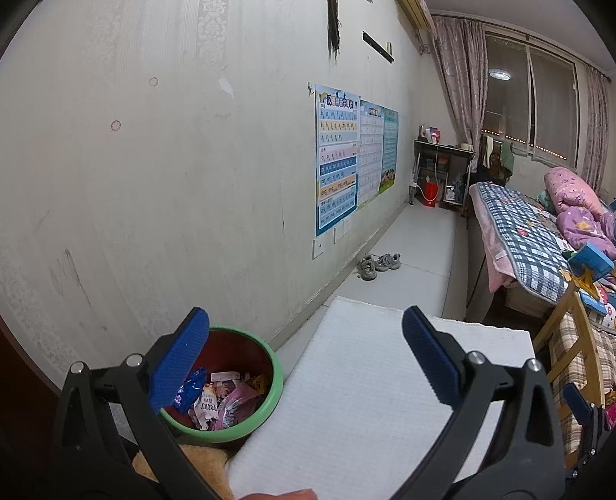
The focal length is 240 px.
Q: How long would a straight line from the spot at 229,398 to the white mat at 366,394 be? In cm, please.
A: 28.3
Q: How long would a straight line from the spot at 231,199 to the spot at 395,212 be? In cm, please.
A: 176.2
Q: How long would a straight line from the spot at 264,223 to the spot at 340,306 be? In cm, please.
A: 32.8
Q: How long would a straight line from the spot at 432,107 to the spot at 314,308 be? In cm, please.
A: 258.6
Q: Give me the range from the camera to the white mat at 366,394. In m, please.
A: 0.340
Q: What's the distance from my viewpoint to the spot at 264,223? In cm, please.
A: 68.2
